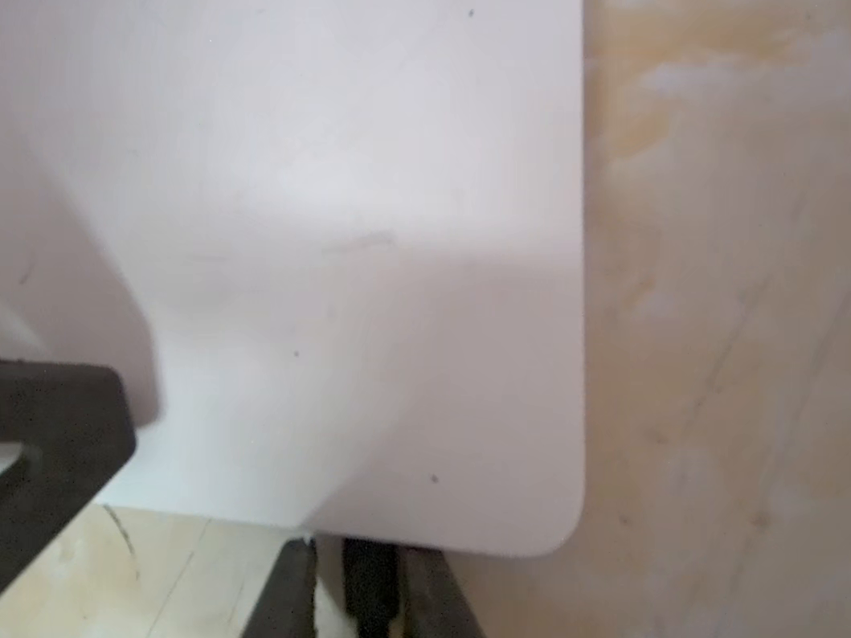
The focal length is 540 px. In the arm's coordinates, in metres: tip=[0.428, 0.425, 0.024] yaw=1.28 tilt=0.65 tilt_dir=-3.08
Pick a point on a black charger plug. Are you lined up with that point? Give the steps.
Black charger plug: pixel (369, 588)
Going straight down, the gripper lands at: (354, 585)
Gap right in the image ≈ 0.003 m
Gap up in the image ≈ 0.000 m
Image right, in the arm's axes = (cos(yaw), sin(yaw)) = (cos(1.28), sin(1.28)) = (0.287, 0.958)
Image up, in the arm's axes = (-sin(yaw), cos(yaw)) = (-0.958, 0.287)
Move = gap right × image right + gap up × image up = 0.003 × (0.287, 0.958) + 0.000 × (-0.958, 0.287) = (0.001, 0.003) m
New position = tip + move = (0.428, 0.425) + (0.001, 0.003) = (0.429, 0.428) m
Distance to move = √(0.001² + 0.003²) = 0.003 m
Lined up (within 0.02 m)? 0.003 < 0.02, so yes
